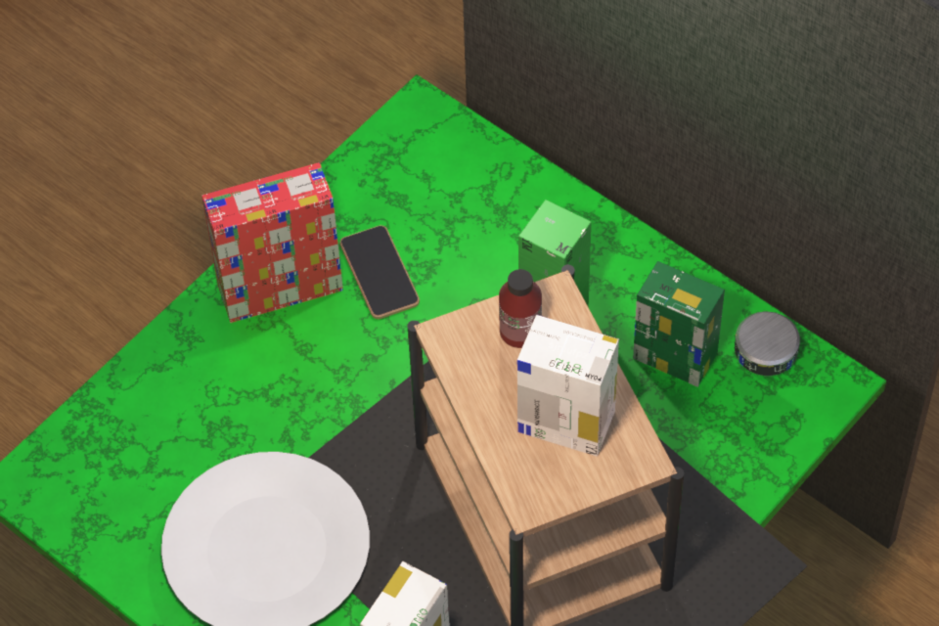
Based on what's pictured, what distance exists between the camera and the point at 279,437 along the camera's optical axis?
11.036 ft

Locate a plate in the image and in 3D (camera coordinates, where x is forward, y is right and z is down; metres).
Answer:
[265,542], at (3.272, -0.261, 0.293)

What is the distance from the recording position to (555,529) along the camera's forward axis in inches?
122.38

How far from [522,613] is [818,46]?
31.38 inches

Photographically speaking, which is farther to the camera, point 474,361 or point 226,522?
point 226,522

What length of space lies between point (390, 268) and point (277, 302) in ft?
0.538

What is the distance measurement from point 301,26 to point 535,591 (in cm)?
164.9

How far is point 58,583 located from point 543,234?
1136 mm

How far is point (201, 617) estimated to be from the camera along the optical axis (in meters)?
3.194

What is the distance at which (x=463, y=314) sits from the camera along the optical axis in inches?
122.86

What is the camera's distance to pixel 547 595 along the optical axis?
3211 millimetres

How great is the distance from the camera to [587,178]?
3.817 m

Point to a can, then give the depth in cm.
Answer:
(767, 343), 338.8 cm

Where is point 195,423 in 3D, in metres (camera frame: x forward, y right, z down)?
(3.379, -0.363, 0.145)

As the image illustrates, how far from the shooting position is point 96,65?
452.9 cm

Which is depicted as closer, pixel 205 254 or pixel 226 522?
pixel 226 522

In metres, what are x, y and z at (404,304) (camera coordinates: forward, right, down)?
(3.466, -0.088, -0.011)

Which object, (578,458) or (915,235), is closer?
(578,458)

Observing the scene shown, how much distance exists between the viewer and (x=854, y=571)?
394.6cm
